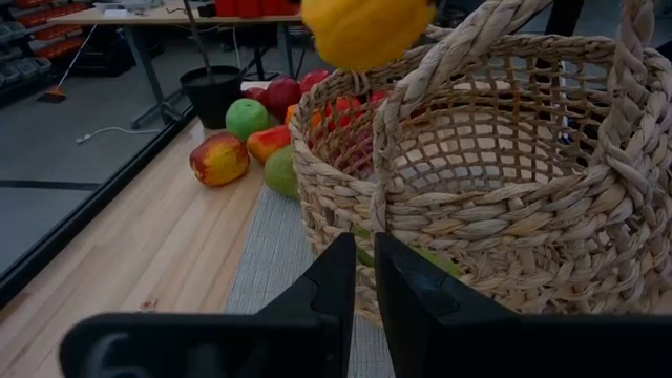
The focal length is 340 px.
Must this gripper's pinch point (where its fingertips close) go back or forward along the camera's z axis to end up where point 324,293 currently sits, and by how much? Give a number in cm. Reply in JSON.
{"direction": "back", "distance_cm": 4.3}

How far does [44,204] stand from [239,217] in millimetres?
2216

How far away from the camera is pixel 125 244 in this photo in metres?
0.438

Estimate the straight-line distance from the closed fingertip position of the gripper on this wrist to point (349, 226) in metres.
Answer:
0.114

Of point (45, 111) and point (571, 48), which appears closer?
point (571, 48)

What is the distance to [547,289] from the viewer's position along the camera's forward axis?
0.622 feet

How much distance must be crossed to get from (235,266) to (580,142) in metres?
0.394

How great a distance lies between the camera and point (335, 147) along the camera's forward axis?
0.383 meters

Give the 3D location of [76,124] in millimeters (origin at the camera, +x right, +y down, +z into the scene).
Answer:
(-2279, -595, 2917)

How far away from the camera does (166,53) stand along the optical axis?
13.384 feet

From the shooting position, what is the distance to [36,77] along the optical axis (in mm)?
3473

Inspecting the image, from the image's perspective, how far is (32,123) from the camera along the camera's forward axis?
294.9 centimetres

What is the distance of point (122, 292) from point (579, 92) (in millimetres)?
521

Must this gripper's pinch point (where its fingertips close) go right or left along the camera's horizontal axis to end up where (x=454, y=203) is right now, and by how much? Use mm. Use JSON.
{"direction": "right", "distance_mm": 50}

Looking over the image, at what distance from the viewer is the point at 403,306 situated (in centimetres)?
7.7

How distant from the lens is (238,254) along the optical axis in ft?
1.373

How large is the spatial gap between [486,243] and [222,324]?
0.169m

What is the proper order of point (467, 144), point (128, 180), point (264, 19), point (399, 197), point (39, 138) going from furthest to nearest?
point (39, 138)
point (264, 19)
point (128, 180)
point (467, 144)
point (399, 197)

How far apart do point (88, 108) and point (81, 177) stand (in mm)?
1355

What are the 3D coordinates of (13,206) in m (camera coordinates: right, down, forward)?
(-1.922, 0.079, 1.986)

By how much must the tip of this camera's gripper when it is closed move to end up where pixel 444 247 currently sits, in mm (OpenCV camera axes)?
(48, 11, 76)

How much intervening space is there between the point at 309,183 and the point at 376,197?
0.079 meters

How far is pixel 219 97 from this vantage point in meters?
0.662

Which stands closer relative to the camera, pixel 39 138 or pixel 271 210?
pixel 271 210

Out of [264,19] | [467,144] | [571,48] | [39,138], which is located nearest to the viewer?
[571,48]

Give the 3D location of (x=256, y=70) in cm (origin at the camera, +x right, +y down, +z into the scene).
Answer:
(-79.1, -117.5, 326.4)

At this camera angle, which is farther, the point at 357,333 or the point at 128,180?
the point at 128,180
